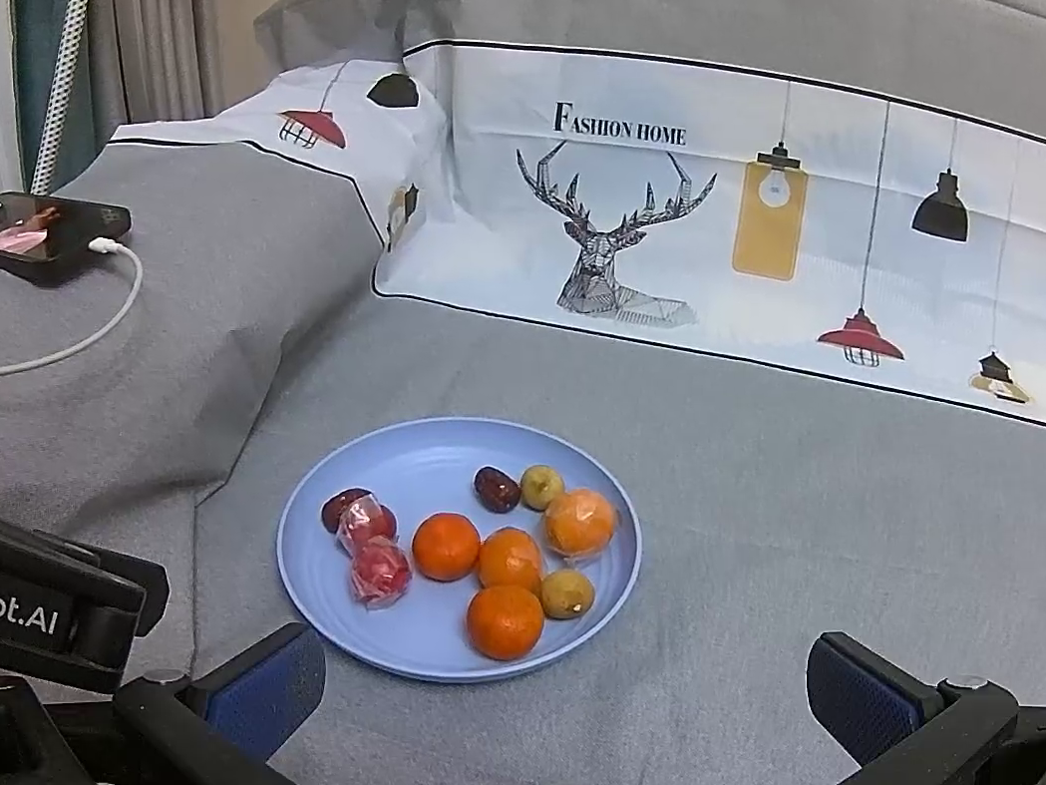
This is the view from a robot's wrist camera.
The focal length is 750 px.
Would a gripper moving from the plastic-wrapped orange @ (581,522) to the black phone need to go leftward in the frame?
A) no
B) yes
B

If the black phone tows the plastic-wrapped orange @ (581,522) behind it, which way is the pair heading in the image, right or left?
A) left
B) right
A

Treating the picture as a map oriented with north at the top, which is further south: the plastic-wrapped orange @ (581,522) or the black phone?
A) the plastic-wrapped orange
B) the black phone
A

